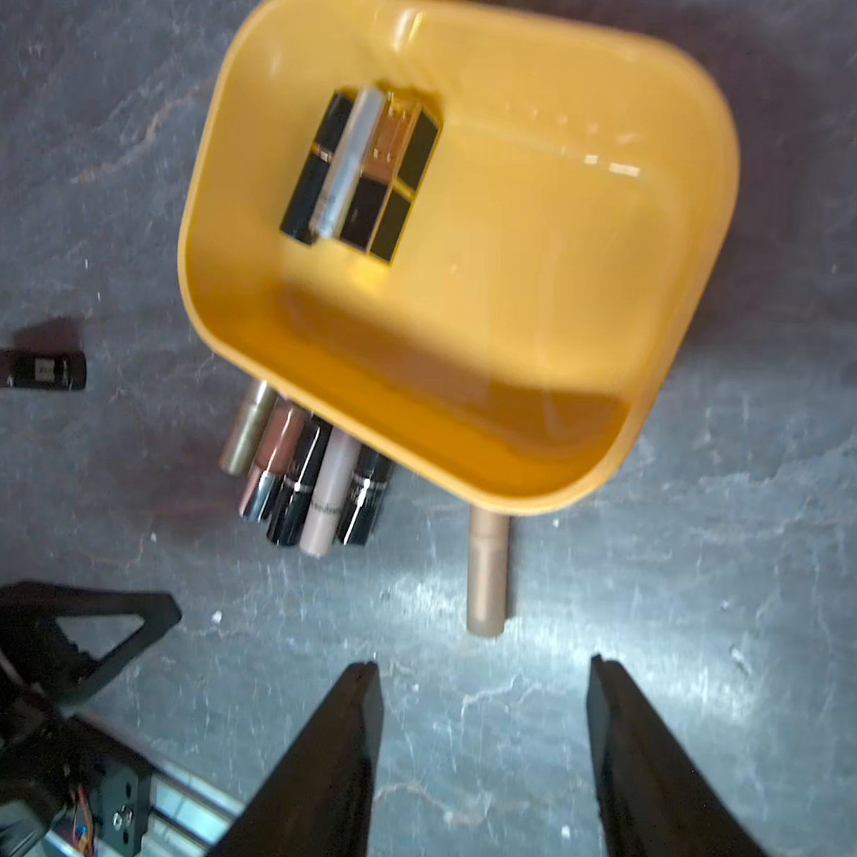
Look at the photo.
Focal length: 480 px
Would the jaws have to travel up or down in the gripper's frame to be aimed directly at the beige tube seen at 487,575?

It's down.

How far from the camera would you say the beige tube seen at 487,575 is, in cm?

24 centimetres from the camera.

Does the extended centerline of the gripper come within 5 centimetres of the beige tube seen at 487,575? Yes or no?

no

